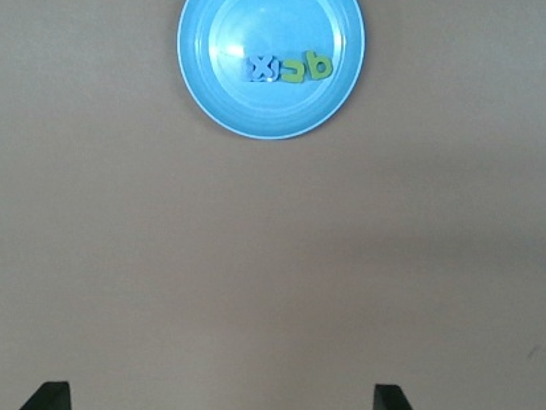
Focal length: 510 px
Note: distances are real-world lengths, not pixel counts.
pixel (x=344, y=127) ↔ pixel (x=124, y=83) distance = 25.5 centimeters
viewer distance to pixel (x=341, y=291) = 63.3 centimeters
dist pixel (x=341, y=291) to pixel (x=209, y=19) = 35.3 centimeters
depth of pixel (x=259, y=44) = 56.8 centimeters
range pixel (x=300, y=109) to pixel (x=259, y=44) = 8.4 centimeters
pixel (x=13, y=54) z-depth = 57.5 centimeters
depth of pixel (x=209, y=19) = 55.9 centimeters
